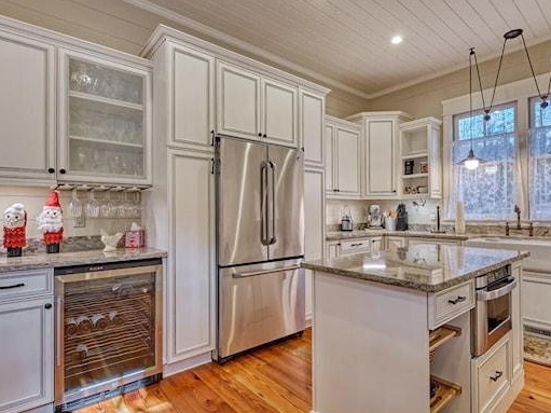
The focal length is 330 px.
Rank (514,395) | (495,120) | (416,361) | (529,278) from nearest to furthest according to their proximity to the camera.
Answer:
(416,361)
(514,395)
(529,278)
(495,120)

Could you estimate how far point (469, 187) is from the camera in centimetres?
419

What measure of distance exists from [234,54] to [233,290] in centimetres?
202

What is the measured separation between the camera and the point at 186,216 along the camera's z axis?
2.55 m

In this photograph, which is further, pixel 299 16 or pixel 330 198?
pixel 330 198

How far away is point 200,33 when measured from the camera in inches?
134

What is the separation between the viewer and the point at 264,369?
257 cm

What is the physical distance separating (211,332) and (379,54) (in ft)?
12.1

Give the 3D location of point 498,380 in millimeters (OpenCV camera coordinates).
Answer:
(1304, 1014, 1867)

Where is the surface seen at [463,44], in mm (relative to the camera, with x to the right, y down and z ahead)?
(2164, -1862, 3789)

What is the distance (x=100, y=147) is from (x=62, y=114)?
0.33 m

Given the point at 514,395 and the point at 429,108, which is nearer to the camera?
the point at 514,395

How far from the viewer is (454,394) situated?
1.57 m

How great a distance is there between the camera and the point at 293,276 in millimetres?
3140

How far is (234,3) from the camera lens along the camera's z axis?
3041 mm

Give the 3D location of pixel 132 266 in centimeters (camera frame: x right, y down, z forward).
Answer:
(-100, 42, 229)

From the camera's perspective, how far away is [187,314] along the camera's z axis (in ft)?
8.30

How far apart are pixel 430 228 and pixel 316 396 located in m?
3.43

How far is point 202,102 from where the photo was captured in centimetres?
267

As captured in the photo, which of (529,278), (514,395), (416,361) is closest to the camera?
(416,361)

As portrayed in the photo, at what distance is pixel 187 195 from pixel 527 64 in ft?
13.4

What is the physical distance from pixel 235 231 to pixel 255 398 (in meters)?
1.24

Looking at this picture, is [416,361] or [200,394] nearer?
[416,361]
